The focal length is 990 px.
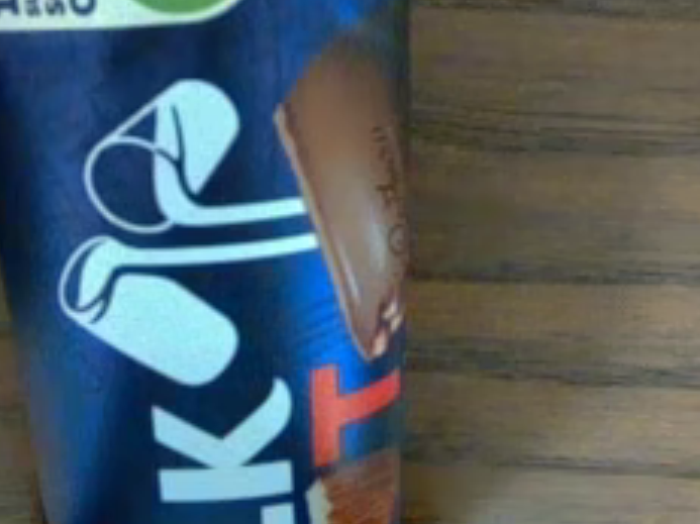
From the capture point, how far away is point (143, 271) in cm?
6.4

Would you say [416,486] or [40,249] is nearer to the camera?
[40,249]

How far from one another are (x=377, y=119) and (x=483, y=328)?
3.2 centimetres

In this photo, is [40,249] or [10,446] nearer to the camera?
[40,249]

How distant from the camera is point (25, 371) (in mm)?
71

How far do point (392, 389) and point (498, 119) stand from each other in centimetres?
2.5

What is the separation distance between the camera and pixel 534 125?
0.09 meters

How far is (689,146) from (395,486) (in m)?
0.04

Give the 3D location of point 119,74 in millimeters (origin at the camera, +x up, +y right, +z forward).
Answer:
(12, -14, 60)

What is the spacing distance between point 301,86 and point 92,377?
0.082 ft

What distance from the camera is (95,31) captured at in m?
0.06

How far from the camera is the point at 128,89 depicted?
0.06m

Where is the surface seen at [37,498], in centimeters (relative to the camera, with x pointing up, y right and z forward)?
(-2.3, -3.0, 9.2)

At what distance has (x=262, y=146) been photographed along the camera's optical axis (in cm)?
6.3

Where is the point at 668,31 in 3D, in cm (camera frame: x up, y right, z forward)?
(1.9, 2.6, 8.4)

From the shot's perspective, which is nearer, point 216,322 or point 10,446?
point 216,322

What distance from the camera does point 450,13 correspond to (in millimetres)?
81

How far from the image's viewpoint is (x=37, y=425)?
0.07 metres

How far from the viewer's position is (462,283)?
90 millimetres

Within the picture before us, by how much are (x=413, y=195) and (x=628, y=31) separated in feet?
0.07
